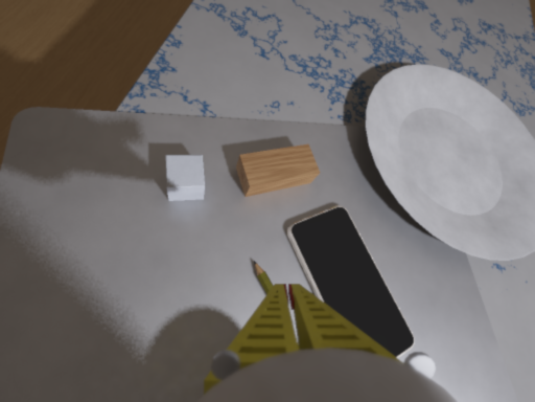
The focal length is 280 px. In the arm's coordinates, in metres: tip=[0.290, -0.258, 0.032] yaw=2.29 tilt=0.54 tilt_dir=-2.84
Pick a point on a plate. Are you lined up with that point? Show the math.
Plate: at (455, 160)
Going straight down, the gripper lands at: (244, 299)
Error right in the image ≈ 0.266 m
Error up in the image ≈ 0.174 m
Image right, in the arm's axes = (cos(yaw), sin(yaw)) = (cos(2.29), sin(2.29)) = (-0.659, 0.752)
Image up, in the arm's axes = (-sin(yaw), cos(yaw)) = (-0.752, -0.659)
Move = error right × image right + error up × image up = 0.266 × (-0.659, 0.752) + 0.174 × (-0.752, -0.659) = (-0.306, 0.085) m
New position = tip + move = (0.290, -0.258) + (-0.306, 0.085) = (-0.016, -0.173) m
Distance to move = √((-0.306)² + 0.085²) = 0.318 m
Lined up (within 0.02 m)? 0.318 ≥ 0.02, so no
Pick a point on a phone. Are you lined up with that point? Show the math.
Phone: at (349, 277)
Going straight down, the gripper lands at: (244, 299)
Error right in the image ≈ 0.097 m
Error up in the image ≈ 0.021 m
Image right, in the arm's axes = (cos(yaw), sin(yaw)) = (cos(2.29), sin(2.29)) = (-0.659, 0.752)
Image up, in the arm's axes = (-sin(yaw), cos(yaw)) = (-0.752, -0.659)
Move = error right × image right + error up × image up = 0.097 × (-0.659, 0.752) + 0.021 × (-0.752, -0.659) = (-0.080, 0.059) m
New position = tip + move = (0.290, -0.258) + (-0.080, 0.059) = (0.210, -0.199) m
Distance to move = √((-0.080)² + 0.059²) = 0.099 m
Lined up (within 0.02 m)? 0.099 ≥ 0.02, so no
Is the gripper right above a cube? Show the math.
Cube: at (185, 177)
Going straight down, the gripper lands at: (244, 299)
Error right in the image ≈ -0.059 m
Error up in the image ≈ 0.095 m
Image right, in the arm's axes = (cos(yaw), sin(yaw)) = (cos(2.29), sin(2.29)) = (-0.659, 0.752)
Image up, in the arm's axes = (-sin(yaw), cos(yaw)) = (-0.752, -0.659)
Move = error right × image right + error up × image up = -0.059 × (-0.659, 0.752) + 0.095 × (-0.752, -0.659) = (-0.033, -0.107) m
New position = tip + move = (0.290, -0.258) + (-0.033, -0.107) = (0.257, -0.365) m
Distance to move = √((-0.033)² + (-0.107)²) = 0.112 m
Lined up (within 0.02 m)? 0.112 ≥ 0.02, so no
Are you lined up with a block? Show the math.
Block: at (276, 169)
Going straight down, the gripper lands at: (244, 299)
Error right in the image ≈ 0.021 m
Error up in the image ≈ 0.117 m
Image right, in the arm's axes = (cos(yaw), sin(yaw)) = (cos(2.29), sin(2.29)) = (-0.659, 0.752)
Image up, in the arm's axes = (-sin(yaw), cos(yaw)) = (-0.752, -0.659)
Move = error right × image right + error up × image up = 0.021 × (-0.659, 0.752) + 0.117 × (-0.752, -0.659) = (-0.102, -0.061) m
New position = tip + move = (0.290, -0.258) + (-0.102, -0.061) = (0.188, -0.319) m
Distance to move = √((-0.102)² + (-0.061)²) = 0.119 m
Lined up (within 0.02 m)? 0.119 ≥ 0.02, so no
